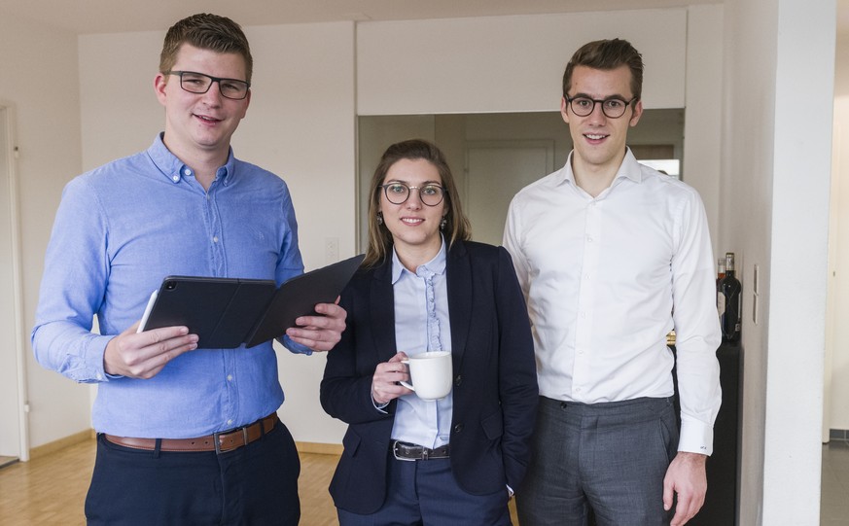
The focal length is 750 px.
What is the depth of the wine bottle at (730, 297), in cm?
317.2
